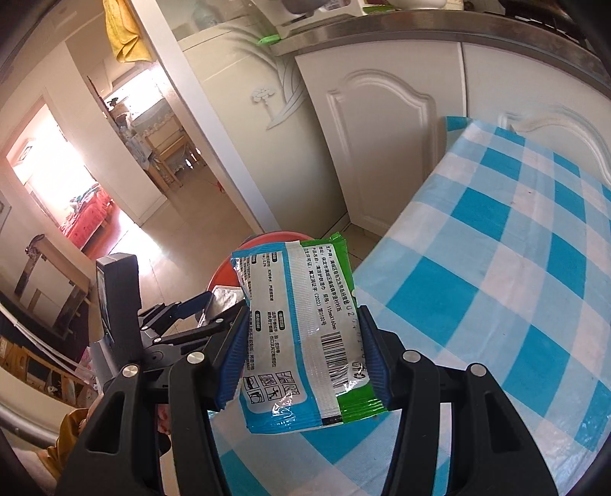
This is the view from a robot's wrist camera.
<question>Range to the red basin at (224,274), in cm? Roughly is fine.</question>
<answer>approximately 37 centimetres</answer>
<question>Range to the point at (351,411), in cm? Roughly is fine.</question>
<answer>approximately 9 centimetres</answer>
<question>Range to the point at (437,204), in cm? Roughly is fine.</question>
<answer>approximately 21 centimetres</answer>
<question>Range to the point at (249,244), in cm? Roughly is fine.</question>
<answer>approximately 38 centimetres</answer>
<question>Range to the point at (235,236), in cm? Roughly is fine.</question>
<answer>approximately 130 centimetres</answer>
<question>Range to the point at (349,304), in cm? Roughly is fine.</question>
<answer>approximately 12 centimetres</answer>
